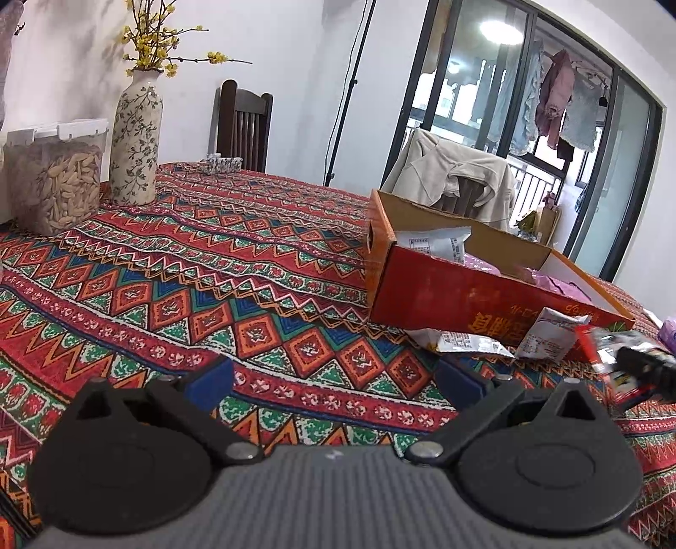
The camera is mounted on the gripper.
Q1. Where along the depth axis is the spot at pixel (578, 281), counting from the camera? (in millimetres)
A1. 363 mm.

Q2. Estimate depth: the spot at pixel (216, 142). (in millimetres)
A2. 794 mm.

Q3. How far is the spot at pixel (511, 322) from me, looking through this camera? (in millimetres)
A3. 247 mm.

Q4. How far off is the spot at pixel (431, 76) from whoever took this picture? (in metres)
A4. 1.690 m.

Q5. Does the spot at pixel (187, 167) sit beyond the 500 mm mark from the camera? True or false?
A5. True.

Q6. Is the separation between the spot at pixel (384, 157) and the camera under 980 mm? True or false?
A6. False.

